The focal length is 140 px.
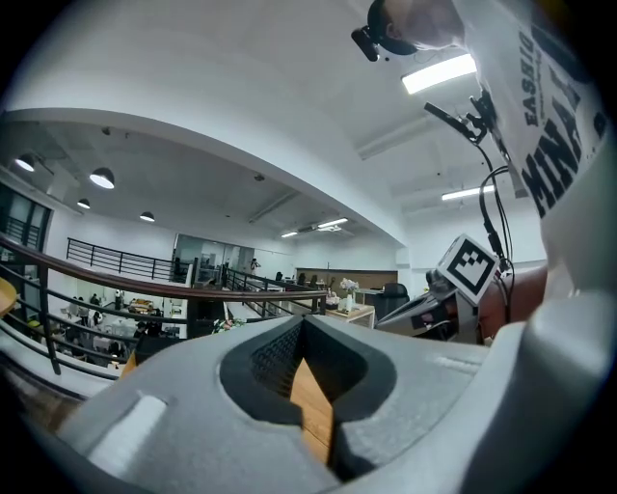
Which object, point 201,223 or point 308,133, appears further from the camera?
point 201,223

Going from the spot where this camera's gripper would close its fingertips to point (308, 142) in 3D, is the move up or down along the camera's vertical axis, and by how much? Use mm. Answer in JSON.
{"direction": "up", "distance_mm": 1375}

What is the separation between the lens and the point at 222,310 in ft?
16.582

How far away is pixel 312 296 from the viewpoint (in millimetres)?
1507

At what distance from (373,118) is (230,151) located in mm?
2338

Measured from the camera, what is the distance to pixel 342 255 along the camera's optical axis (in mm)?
5705

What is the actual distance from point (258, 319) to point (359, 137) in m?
3.213

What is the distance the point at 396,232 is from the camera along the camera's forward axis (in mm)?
3382

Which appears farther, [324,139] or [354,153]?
[354,153]

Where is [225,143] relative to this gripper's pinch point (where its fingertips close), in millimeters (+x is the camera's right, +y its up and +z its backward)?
(-685, 905, -878)

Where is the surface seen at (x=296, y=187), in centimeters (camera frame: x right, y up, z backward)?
(-10.9, 66.4, -163.1)

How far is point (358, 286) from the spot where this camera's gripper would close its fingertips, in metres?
1.853

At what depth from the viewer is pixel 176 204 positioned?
451.1 cm

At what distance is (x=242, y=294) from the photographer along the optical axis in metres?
1.046

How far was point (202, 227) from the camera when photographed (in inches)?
204.06

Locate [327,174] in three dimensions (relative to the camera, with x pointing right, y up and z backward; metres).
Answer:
(0.282, 0.926, -1.795)

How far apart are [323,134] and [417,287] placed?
4.679 metres

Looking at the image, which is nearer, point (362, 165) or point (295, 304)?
point (295, 304)

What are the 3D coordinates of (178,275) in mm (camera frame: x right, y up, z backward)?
(-5580, -1361, -5156)

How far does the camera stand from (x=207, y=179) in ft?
12.050

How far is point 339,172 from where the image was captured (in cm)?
201.3

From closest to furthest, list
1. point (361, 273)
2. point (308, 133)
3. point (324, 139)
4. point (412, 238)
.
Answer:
point (308, 133) → point (324, 139) → point (412, 238) → point (361, 273)

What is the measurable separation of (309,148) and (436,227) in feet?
14.150

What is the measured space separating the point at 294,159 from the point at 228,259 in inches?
238.99

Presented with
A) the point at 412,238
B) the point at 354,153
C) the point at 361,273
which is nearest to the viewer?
the point at 354,153

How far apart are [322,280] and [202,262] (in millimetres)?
5233

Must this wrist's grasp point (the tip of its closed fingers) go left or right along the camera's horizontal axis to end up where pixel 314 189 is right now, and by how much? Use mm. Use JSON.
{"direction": "right", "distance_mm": 97}
